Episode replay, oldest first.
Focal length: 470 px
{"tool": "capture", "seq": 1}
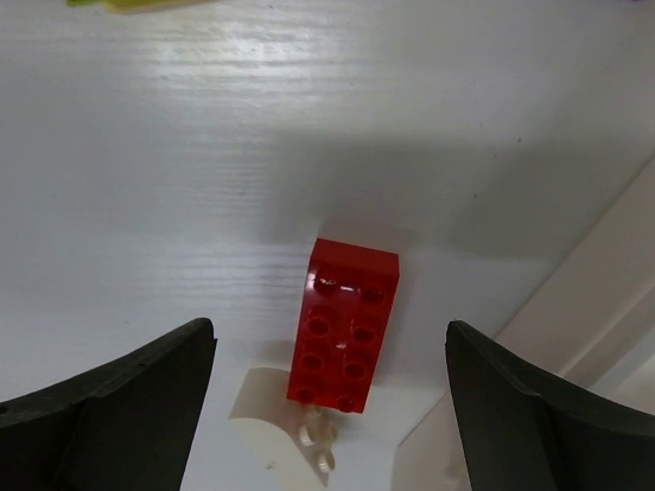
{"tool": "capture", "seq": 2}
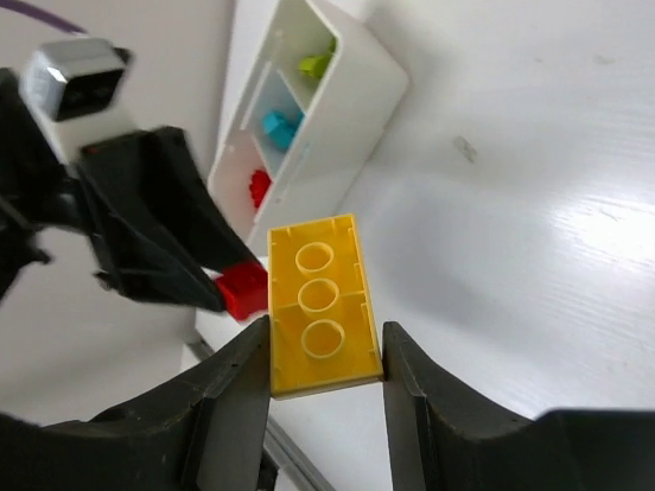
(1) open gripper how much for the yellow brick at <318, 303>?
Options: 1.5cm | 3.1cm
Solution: 3.1cm
